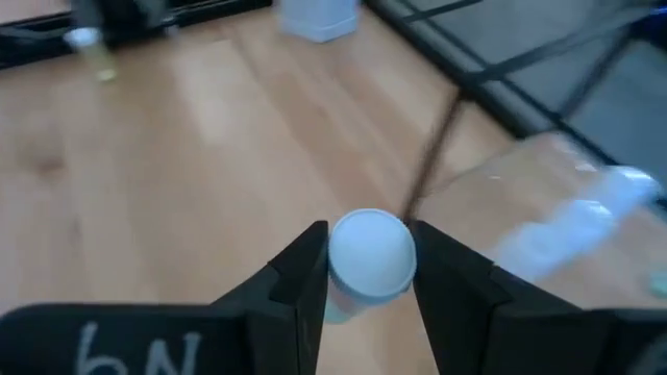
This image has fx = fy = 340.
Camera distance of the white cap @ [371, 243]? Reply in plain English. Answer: Measured from the camera, the white cap @ [371, 243] is 9.7 centimetres away.
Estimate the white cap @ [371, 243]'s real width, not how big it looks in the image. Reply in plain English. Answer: Side to side, the width of the white cap @ [371, 243] is about 2.4 centimetres.
